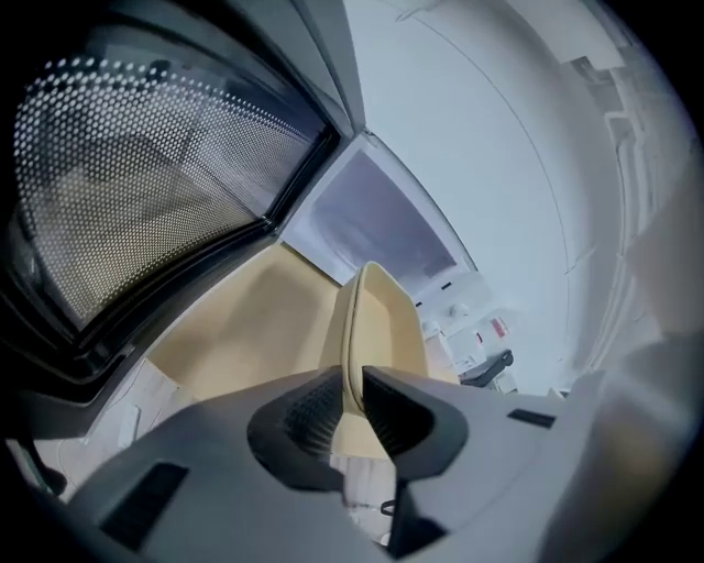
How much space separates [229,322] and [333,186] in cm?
25.6

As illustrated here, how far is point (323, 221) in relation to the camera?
295mm

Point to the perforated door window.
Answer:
(142, 187)

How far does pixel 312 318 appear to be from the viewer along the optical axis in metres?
0.272

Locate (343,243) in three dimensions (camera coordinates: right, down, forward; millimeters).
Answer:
(-16, -78, 318)

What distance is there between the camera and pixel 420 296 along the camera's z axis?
36.9 cm

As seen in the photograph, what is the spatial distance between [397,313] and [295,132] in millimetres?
236

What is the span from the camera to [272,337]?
7.86 inches

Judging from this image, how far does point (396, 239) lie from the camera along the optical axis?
0.304 meters

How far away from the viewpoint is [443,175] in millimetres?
220

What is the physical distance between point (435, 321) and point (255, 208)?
0.407 metres

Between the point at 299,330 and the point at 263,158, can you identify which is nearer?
the point at 263,158

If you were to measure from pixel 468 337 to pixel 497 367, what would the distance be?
1025 millimetres

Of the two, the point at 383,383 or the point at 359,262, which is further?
the point at 359,262

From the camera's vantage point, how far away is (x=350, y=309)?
13.6cm

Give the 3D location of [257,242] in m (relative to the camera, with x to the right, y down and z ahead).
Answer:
(-0.130, -0.057, 0.209)

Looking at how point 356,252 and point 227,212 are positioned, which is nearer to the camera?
point 227,212

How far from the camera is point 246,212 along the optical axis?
165mm
